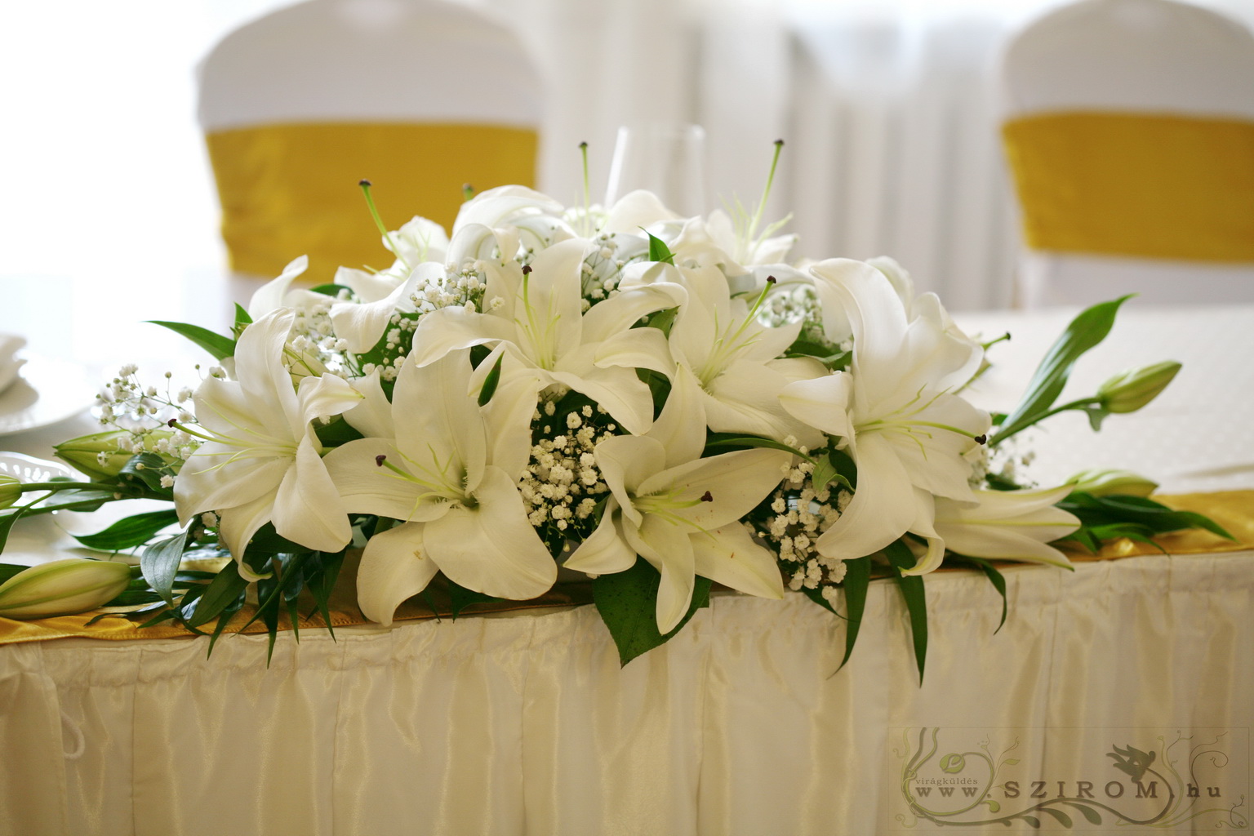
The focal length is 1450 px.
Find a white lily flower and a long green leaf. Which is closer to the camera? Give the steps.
White lily flower: pixel (893, 414), depth ≈ 83.9 cm
Long green leaf: pixel (1060, 366), depth ≈ 96.7 cm
Depths: 83.9 < 96.7
Closer to the camera: white lily flower
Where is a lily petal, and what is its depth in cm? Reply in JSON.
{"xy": [720, 485], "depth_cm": 82.0}
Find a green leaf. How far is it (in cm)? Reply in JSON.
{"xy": [1132, 517], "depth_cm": 99.6}
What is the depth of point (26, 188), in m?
2.356
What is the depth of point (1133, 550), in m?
0.964
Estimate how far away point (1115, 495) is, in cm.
99.8
